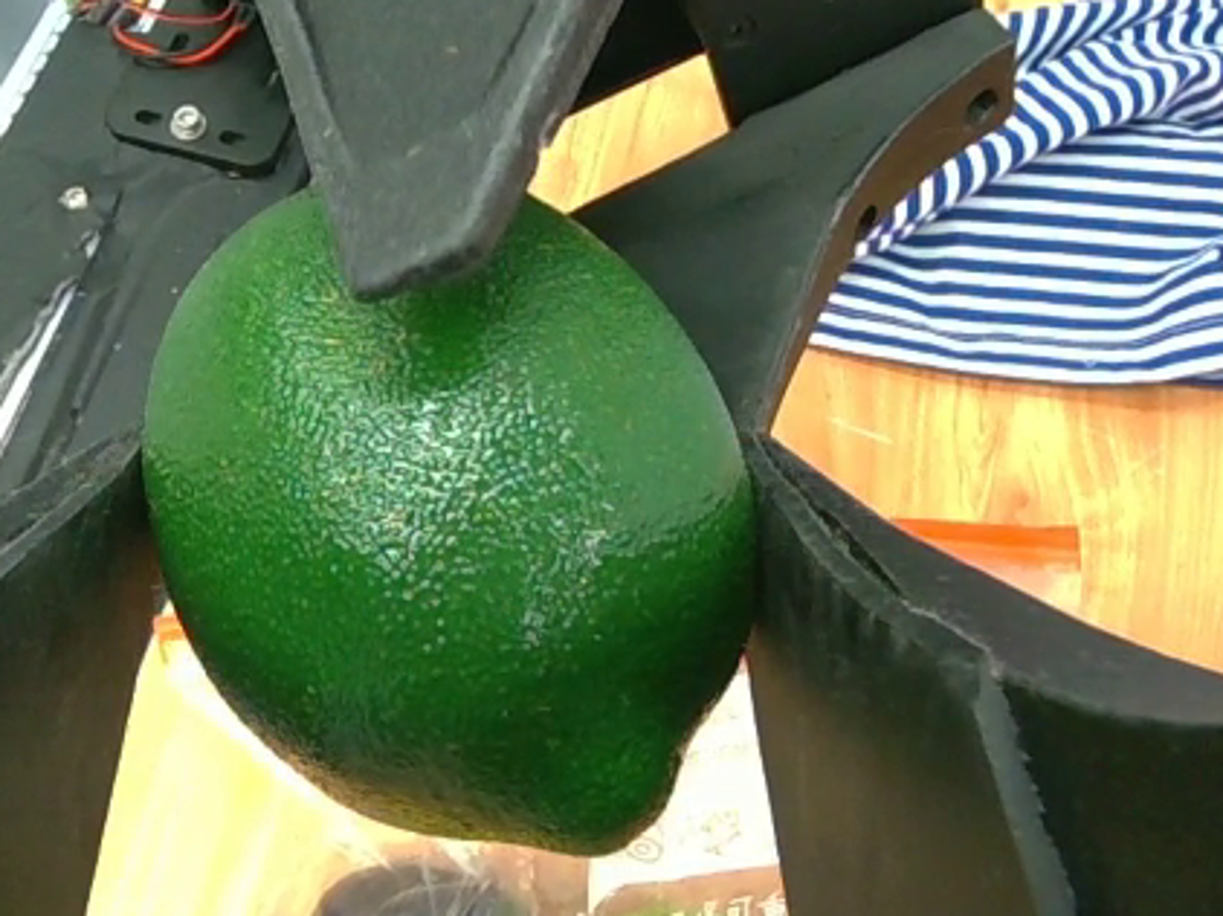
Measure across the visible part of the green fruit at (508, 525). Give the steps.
Physical span ~ 6.4 cm
Edges: (153, 508), (752, 538)
Apparent span = sqrt((752 - 153)**2 + (538 - 508)**2) = 600 px
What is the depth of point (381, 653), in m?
0.10
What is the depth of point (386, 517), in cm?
10.5
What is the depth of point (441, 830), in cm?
11.5
